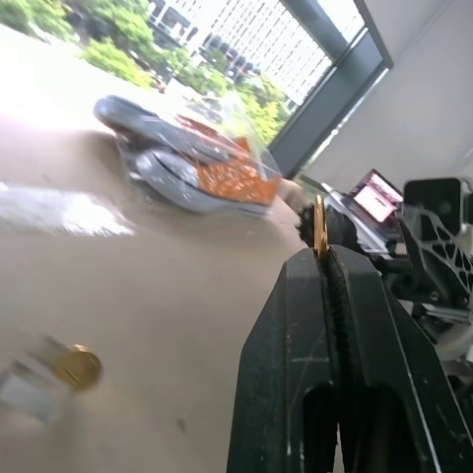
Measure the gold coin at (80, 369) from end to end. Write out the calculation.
True size ~ 2.1 cm
Edges: (63, 356), (96, 382)
Size in the image = sqrt((96 - 63)**2 + (382 - 356)**2) = 42 px
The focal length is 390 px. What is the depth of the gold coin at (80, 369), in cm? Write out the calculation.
Distance from the camera = focal length * true size / size in the image = 390 * 2.1 / 42 = 19.5 cm
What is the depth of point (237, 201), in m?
0.557
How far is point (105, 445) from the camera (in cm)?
18.6
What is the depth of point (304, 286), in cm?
7.4
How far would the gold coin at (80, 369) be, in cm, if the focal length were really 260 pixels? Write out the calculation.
Distance from the camera = focal length * true size / size in the image = 260 * 2.1 / 42 = 13.0 cm
